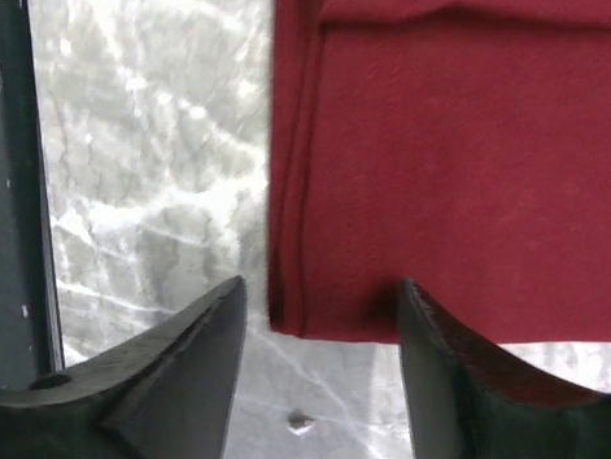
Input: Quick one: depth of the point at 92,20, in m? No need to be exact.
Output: 0.13 metres
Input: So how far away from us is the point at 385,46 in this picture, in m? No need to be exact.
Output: 0.13 metres
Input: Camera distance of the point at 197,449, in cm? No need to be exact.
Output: 10 centimetres
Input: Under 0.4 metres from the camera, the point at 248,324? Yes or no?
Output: Yes
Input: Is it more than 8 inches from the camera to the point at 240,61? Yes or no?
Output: No
